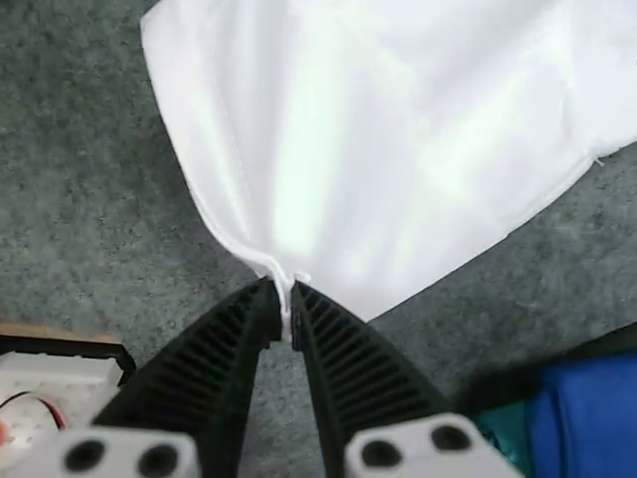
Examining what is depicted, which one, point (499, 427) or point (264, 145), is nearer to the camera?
point (264, 145)

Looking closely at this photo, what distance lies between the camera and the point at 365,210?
19.3cm

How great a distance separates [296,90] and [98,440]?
139mm

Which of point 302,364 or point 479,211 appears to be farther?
point 302,364

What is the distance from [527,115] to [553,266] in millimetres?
81

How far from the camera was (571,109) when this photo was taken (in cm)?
19.6

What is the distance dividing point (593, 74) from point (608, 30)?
0.019 meters

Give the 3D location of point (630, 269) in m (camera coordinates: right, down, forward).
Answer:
(0.165, 0.019, 0.236)

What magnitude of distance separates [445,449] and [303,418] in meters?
0.179

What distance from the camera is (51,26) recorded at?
0.172 metres

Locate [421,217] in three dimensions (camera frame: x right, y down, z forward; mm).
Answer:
(48, -7, 200)

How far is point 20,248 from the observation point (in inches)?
7.79

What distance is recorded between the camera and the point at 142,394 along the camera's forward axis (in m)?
0.087

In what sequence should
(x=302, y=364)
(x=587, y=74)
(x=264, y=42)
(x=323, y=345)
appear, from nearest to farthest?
(x=323, y=345) < (x=264, y=42) < (x=587, y=74) < (x=302, y=364)

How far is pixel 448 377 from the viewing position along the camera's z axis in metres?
0.244

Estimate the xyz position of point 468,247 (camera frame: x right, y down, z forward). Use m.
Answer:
(0.071, 0.006, 0.207)

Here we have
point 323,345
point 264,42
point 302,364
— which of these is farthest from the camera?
point 302,364

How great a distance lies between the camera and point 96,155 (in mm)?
189

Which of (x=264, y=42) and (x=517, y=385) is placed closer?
(x=264, y=42)

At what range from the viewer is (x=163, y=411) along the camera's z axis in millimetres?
84

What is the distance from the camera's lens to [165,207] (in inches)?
7.83

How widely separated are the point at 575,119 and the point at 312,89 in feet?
0.382

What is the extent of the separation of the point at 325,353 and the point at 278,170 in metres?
0.093
